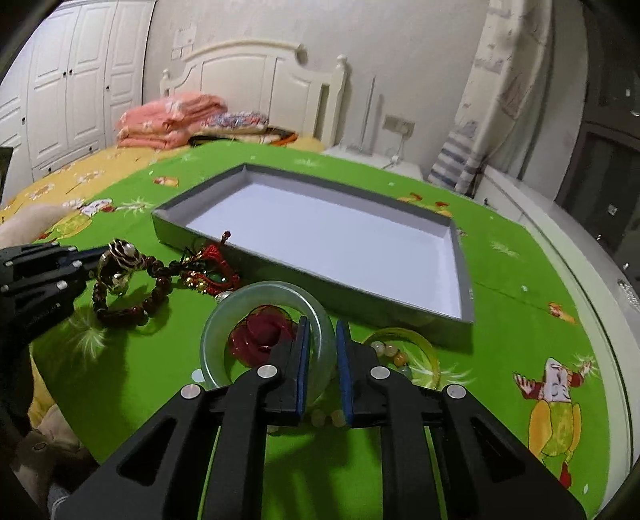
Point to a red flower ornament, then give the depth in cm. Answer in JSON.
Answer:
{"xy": [259, 336], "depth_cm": 12.1}

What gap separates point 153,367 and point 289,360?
10.9 centimetres

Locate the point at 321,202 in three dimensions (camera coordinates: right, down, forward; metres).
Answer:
(-0.001, -0.080, 0.310)

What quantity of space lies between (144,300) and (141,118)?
1.667 meters

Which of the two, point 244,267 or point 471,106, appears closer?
point 244,267

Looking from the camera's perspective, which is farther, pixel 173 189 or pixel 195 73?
pixel 195 73

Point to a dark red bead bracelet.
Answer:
[132,296]

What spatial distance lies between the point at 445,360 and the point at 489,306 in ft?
0.315

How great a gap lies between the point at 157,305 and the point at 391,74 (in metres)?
1.492

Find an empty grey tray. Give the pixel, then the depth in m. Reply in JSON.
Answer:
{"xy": [463, 276], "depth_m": 0.195}

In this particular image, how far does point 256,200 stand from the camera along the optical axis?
295 millimetres

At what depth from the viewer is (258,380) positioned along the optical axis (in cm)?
6.7

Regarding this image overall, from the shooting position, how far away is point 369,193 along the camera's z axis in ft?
0.961

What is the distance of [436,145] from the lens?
1.198 m

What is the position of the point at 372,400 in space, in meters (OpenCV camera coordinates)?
(0.015, 0.040, 0.064)

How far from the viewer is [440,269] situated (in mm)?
238

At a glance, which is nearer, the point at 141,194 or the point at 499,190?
the point at 141,194

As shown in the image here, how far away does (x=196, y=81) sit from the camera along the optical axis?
1284 millimetres

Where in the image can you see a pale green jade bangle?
(224, 320)

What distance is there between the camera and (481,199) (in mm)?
753

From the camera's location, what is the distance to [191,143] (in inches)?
43.66
